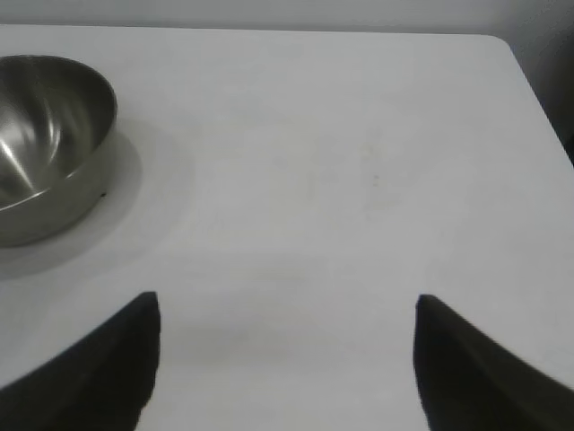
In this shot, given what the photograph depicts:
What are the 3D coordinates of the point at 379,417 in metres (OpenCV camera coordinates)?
(0.061, 0.142, 0.312)

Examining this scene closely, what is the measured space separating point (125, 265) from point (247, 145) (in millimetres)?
178

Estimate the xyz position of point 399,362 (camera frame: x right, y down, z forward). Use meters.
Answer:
(0.080, 0.114, 0.337)

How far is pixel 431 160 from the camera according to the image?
476 mm

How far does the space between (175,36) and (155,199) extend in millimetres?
301

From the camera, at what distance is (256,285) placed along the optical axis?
37.9 centimetres

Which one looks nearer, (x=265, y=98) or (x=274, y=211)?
(x=274, y=211)

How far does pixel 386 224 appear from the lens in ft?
1.38

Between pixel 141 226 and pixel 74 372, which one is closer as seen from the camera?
pixel 74 372

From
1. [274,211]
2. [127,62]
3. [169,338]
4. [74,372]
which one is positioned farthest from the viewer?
[127,62]

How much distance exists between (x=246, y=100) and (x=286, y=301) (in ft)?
0.88

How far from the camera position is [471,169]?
467 millimetres

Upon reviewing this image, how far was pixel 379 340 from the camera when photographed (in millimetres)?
348

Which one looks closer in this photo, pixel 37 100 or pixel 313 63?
pixel 37 100

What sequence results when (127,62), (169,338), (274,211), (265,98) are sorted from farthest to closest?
(127,62), (265,98), (274,211), (169,338)

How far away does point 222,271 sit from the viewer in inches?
15.24

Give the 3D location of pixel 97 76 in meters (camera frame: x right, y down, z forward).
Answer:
(-0.181, -0.121, 0.437)

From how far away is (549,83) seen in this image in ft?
2.37

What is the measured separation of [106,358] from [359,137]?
43.7cm

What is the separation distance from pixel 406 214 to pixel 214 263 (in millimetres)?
181

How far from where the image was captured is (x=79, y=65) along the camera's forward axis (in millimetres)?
444

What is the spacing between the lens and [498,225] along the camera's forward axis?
1.378 feet

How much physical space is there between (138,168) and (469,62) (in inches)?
16.87
